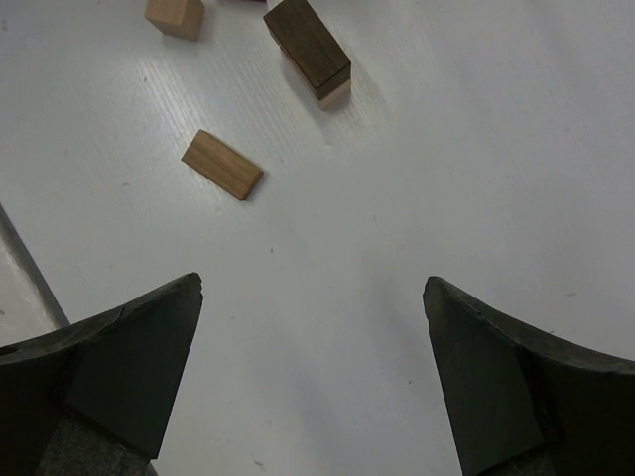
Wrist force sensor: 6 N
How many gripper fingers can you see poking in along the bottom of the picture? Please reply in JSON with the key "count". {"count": 2}
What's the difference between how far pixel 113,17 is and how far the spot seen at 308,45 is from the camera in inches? 2.4 inches
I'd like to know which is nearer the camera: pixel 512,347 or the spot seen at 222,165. pixel 512,347
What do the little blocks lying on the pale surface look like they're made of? They look like they are made of wood.
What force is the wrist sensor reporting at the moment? The wrist force sensor is reporting 6 N.
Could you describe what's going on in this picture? A gripper with two dark fingers is looking down on a pale, slightly marked surface. A few small wooden blocks in different shades of brown sit toward the upper left, and nothing is held between the fingers.
